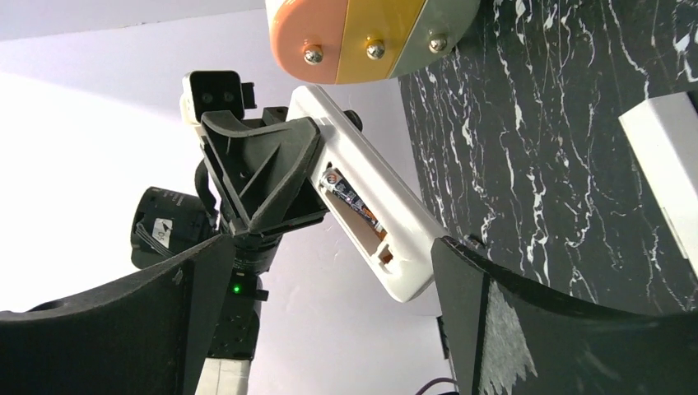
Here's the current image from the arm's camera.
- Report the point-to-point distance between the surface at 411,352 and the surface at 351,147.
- 0.720m.
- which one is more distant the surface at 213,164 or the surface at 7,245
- The surface at 7,245.
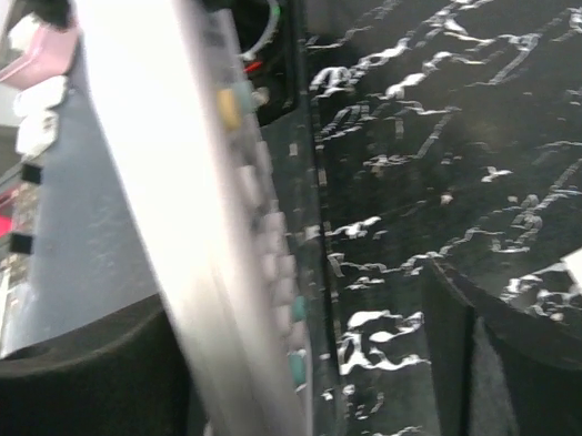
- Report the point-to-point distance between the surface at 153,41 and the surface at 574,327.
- 0.250m.
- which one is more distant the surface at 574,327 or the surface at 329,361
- The surface at 329,361.
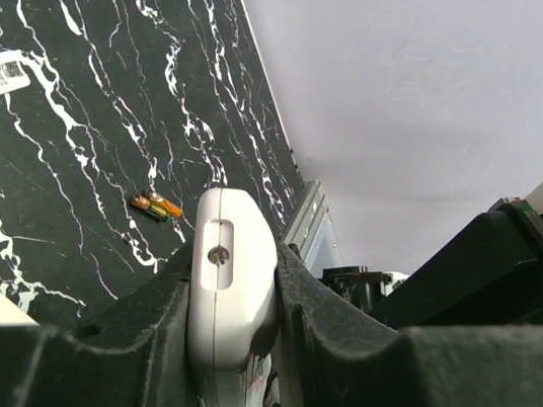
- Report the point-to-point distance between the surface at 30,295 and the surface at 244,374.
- 0.224m.
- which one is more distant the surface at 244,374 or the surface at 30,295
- The surface at 30,295.
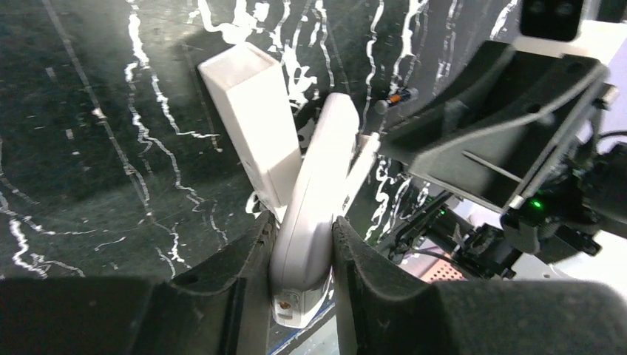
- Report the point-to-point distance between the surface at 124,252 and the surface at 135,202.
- 0.032m.
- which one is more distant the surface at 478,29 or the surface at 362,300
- The surface at 478,29.
